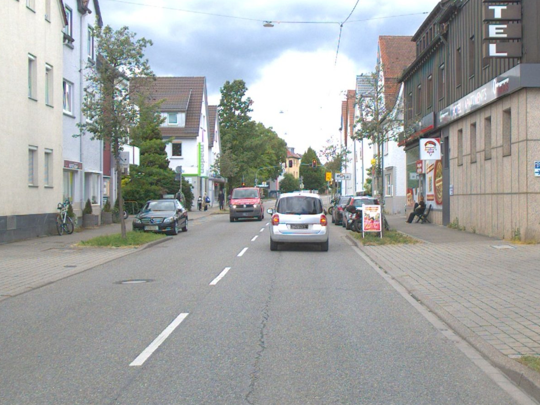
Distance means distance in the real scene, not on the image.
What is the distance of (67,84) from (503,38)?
1863 centimetres

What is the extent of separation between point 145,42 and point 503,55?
11614 millimetres

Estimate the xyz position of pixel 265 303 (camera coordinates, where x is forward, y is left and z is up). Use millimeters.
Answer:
(10707, 60, -1396)

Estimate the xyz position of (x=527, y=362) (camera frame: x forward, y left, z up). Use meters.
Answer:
(6.63, -2.36, -1.40)

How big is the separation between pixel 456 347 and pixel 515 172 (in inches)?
581

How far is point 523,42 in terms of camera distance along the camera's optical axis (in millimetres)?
20445

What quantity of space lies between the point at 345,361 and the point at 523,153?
15458 millimetres

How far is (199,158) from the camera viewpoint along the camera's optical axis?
71151 millimetres

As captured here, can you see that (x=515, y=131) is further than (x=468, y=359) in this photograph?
Yes

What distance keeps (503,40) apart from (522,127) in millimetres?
2435

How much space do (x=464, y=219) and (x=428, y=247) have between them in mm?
8191

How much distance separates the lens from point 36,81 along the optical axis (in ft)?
87.3

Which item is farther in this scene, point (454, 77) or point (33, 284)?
point (454, 77)

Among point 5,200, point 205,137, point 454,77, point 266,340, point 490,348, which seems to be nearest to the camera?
point 490,348

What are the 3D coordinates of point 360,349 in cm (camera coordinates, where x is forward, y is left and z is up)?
(753, -92, -144)

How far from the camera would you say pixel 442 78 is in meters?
32.7

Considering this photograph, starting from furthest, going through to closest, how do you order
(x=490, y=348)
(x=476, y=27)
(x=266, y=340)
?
(x=476, y=27)
(x=266, y=340)
(x=490, y=348)

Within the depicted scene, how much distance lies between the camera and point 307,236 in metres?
19.8

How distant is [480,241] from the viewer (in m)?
22.2

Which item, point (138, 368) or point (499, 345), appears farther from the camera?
point (499, 345)

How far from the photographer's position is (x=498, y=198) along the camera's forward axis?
23292mm

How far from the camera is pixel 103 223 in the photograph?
3606 cm

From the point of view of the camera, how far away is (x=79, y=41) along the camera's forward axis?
32495 mm
